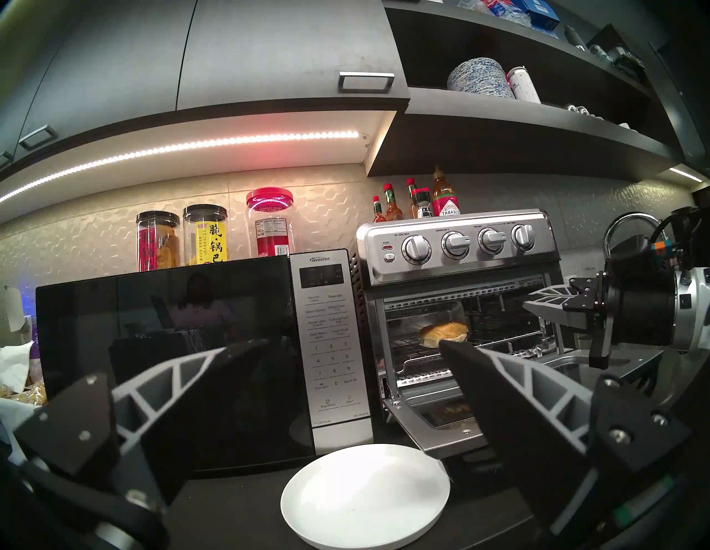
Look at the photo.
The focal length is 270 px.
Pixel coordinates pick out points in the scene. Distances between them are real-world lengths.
The spot at (390,513) from the spot at (401,114), distance? Answer: 680 millimeters.
The spot at (339,221) from the spot at (256,531), distance? Answer: 731 millimeters.
The spot at (303,401) from the spot at (606,243), distance? Answer: 1232 millimeters.
Give me the depth of the spot at (385,112). Answer: 573 millimeters.
What's the distance to the spot at (339,221) from the camera position? Answer: 819 millimeters.
In this photo, does the spot at (401,114) lie less than 290 millimeters from the point the shot was taken from? Return a boolean. Answer: False
please estimate depth for the spot at (256,531) Answer: 226 millimeters.
